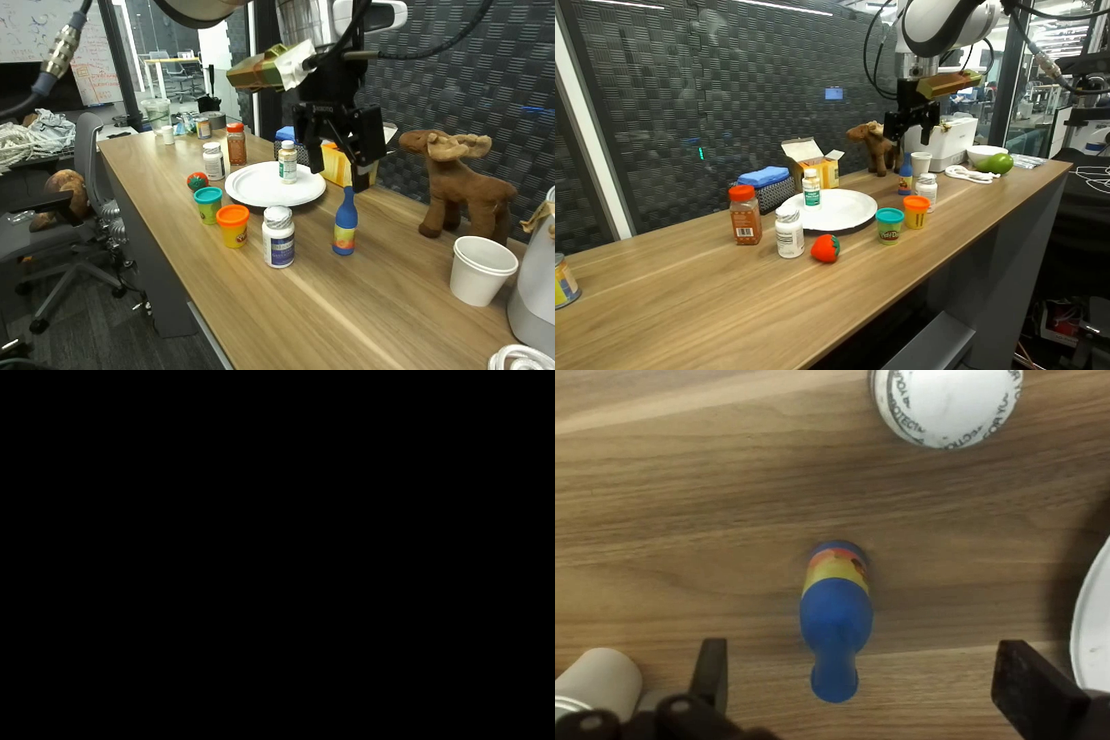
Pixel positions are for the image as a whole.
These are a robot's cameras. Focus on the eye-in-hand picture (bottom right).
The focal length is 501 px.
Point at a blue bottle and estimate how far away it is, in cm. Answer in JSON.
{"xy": [836, 612], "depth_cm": 20.4}
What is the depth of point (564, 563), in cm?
29.8
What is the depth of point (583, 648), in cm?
32.4
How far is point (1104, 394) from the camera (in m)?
0.225
